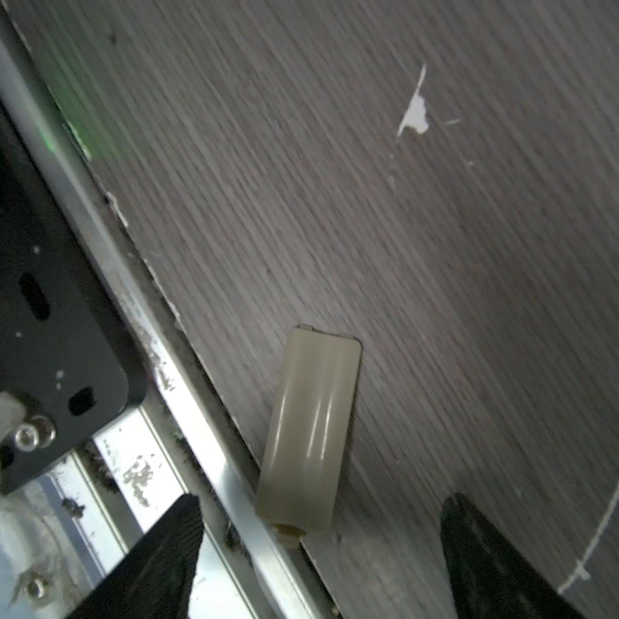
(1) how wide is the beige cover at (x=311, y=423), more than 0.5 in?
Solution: yes
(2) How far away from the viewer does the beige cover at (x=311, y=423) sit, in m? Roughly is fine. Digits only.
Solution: 0.11
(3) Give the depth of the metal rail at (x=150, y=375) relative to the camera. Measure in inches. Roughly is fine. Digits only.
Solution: 5
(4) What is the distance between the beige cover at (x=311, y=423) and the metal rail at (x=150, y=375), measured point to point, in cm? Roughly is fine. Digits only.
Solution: 6
